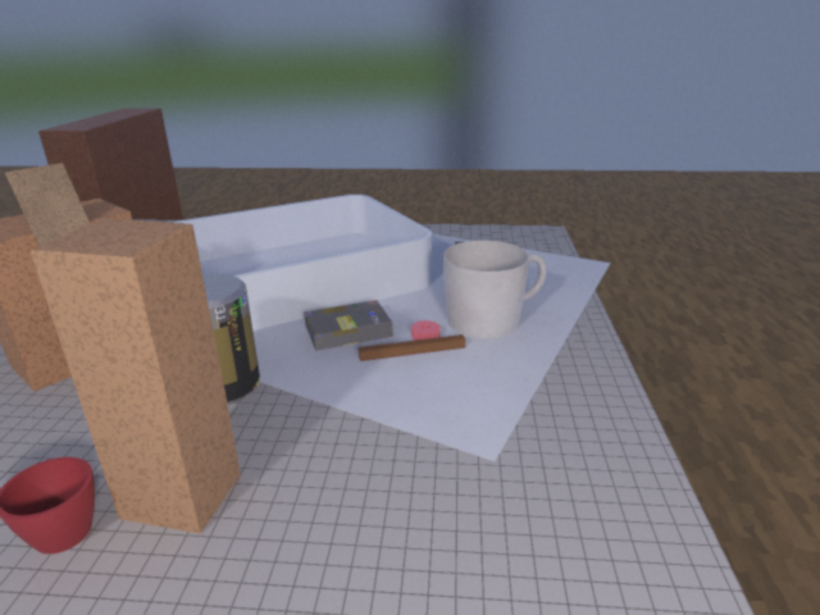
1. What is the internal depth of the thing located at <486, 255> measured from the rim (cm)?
8.1
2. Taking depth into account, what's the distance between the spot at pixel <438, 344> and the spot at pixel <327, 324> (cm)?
12.9
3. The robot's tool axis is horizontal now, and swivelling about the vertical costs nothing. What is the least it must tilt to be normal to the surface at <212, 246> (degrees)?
0
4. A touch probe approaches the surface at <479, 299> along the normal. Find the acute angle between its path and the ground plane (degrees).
4
